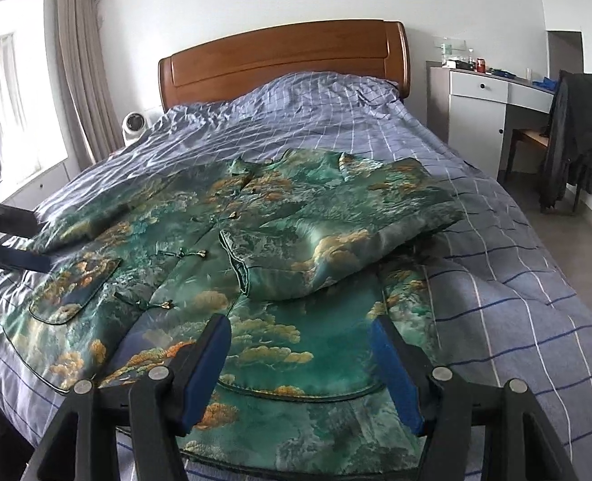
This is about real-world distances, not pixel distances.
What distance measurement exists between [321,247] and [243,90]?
1.784 m

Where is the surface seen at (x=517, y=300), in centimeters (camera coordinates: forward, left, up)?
(21.1, -22.6, -6.0)

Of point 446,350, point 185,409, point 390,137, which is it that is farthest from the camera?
point 390,137

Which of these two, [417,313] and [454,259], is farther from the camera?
[454,259]

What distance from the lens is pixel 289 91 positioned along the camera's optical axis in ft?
4.443

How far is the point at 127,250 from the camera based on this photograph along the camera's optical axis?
14.47 inches

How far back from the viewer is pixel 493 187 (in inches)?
16.97

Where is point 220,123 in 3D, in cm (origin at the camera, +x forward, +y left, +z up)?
(125.6, 37.5, 57.9)

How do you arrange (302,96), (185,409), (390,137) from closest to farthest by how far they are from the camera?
(185,409)
(390,137)
(302,96)

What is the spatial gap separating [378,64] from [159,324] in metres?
1.832

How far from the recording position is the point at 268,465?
12.1cm

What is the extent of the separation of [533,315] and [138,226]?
0.567 m

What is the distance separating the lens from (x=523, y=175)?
5.300 feet

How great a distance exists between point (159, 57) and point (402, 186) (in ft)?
8.036

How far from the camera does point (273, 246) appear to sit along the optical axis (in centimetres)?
27.8

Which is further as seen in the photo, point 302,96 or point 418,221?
point 302,96

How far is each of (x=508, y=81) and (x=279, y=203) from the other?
1.725 metres

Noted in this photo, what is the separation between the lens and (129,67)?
184.6 centimetres

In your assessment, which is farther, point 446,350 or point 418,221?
point 418,221

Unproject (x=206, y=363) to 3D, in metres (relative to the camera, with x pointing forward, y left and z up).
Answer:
(0.083, 0.030, -0.041)

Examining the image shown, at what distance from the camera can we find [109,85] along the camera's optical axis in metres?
1.976

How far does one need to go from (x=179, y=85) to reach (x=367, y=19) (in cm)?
139.8

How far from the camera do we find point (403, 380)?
0.248 ft
